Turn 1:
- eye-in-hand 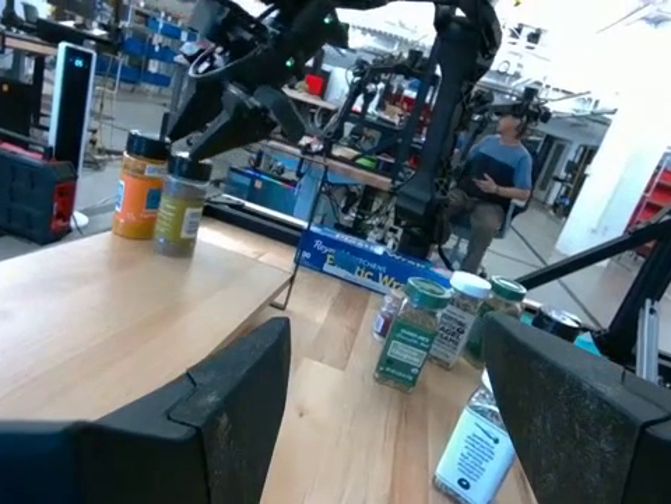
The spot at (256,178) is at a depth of 2.71 m.
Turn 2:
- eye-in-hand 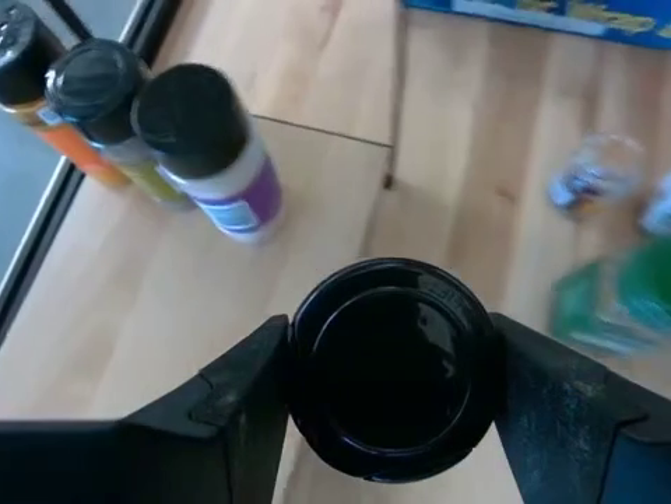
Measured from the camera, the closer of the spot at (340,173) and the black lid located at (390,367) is the black lid located at (390,367).
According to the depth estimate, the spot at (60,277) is 0.29 m from the camera.
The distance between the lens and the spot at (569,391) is 0.07 m.
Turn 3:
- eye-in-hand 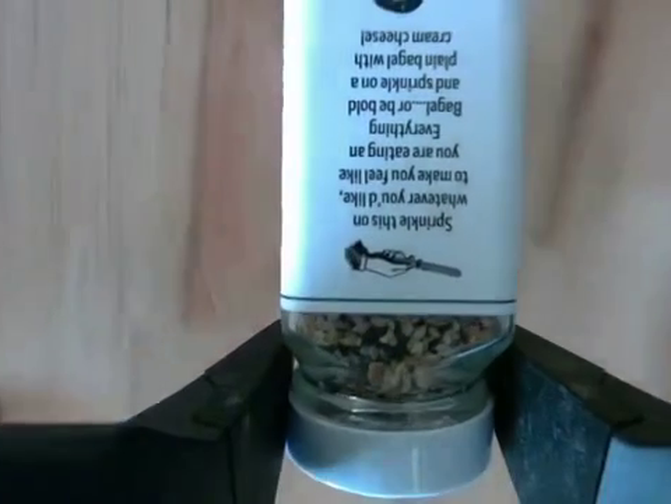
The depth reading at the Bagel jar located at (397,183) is 0.07 m.
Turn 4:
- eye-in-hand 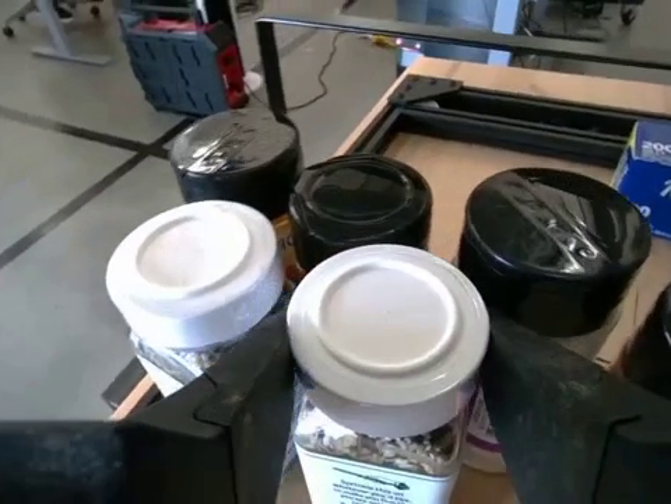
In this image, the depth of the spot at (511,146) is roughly 0.40 m.
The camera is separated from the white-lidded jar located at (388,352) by 0.09 m.
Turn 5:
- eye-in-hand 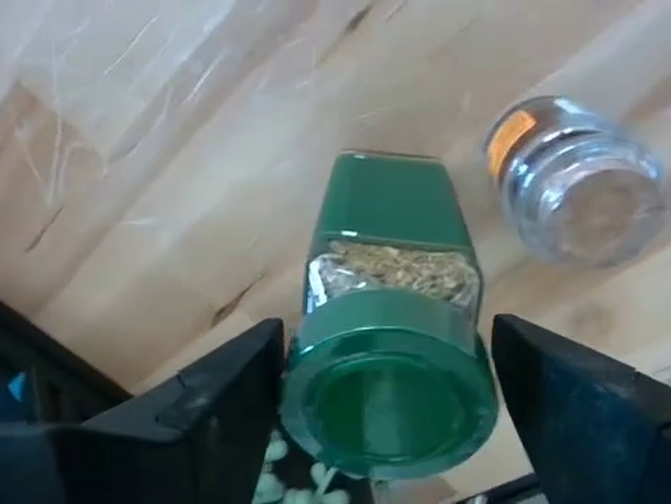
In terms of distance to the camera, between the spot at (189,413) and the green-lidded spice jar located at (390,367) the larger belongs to the green-lidded spice jar located at (390,367).
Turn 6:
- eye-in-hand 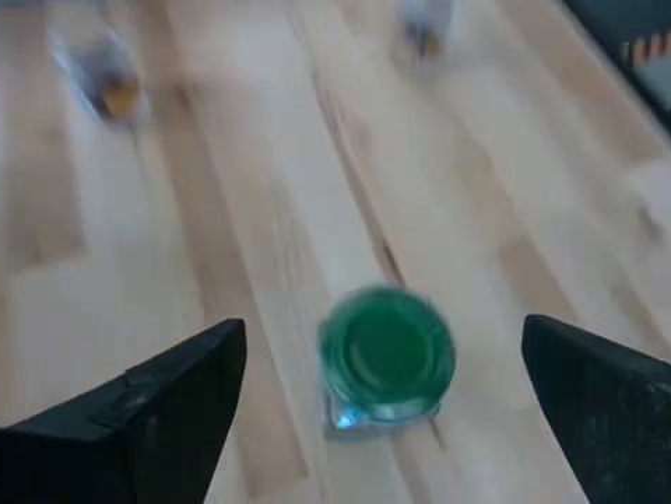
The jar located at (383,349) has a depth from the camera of 0.15 m.
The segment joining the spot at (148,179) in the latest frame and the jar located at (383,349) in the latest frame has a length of 0.22 m.
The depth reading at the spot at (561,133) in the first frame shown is 4.56 m.
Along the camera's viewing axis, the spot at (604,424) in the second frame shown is 0.06 m out.
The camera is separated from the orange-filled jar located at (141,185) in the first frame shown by 0.48 m.
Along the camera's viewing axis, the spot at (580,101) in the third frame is 0.15 m out.
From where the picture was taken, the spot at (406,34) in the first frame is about 3.93 m away.
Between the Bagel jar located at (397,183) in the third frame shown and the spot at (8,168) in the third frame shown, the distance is 0.10 m.
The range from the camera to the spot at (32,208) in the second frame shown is 1.26 m.
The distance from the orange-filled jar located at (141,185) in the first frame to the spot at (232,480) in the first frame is 0.46 m.
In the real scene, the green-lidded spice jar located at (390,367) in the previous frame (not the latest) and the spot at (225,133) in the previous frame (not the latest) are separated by 0.13 m, point to point.
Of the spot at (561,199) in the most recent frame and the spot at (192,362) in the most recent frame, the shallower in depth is the spot at (192,362) in the most recent frame.
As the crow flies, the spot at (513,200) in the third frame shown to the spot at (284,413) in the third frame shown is 0.06 m.
